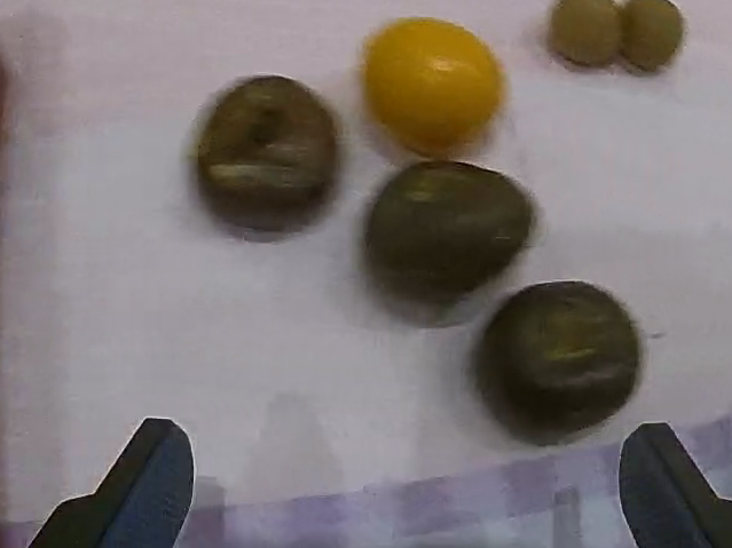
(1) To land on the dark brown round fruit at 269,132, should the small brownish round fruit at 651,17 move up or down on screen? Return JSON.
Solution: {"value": "down"}
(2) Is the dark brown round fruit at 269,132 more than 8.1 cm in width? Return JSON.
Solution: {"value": false}
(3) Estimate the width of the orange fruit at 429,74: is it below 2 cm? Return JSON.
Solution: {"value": false}
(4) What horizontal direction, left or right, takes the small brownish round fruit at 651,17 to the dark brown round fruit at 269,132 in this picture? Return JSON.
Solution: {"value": "left"}
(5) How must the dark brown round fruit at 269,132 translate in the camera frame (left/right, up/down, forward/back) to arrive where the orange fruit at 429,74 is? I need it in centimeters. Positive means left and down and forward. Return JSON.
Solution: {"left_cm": -4.0, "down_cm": -1.5, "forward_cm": 0.2}
